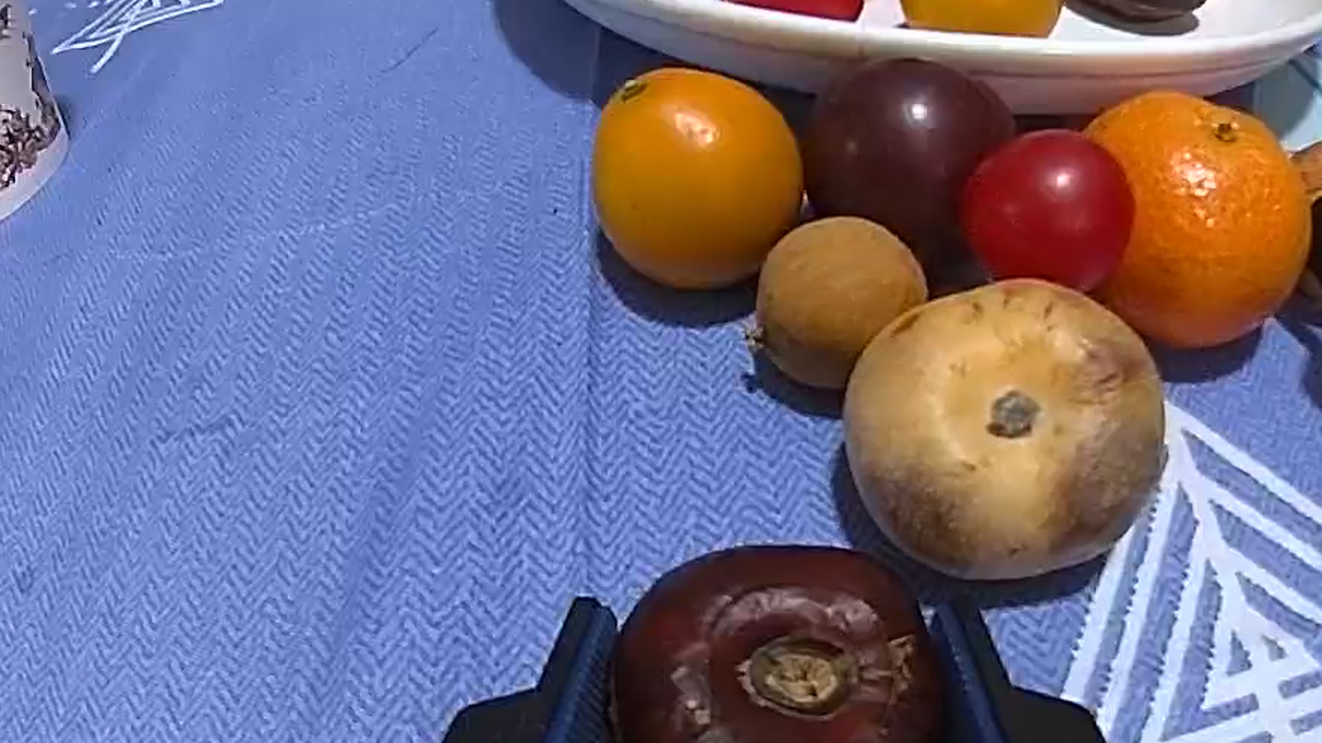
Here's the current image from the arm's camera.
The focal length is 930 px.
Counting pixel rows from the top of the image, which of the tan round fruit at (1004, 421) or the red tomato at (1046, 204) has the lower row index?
the red tomato
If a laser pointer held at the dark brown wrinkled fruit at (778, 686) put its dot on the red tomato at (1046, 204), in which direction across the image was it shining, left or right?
right
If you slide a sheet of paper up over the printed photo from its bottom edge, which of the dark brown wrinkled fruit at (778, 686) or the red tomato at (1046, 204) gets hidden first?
the dark brown wrinkled fruit
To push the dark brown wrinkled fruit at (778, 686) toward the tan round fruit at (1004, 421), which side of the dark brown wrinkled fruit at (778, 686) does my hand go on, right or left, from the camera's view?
left
